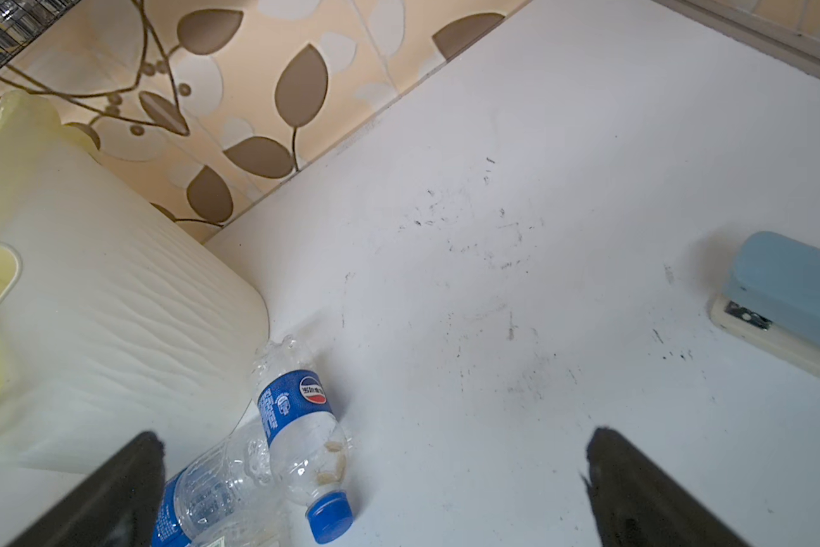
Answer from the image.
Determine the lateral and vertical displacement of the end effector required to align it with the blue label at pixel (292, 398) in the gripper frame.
It's 6.8cm left and 19.5cm down in the gripper's frame.
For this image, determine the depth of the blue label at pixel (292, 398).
35.1cm or so.
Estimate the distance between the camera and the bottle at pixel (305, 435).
33.1cm, roughly.
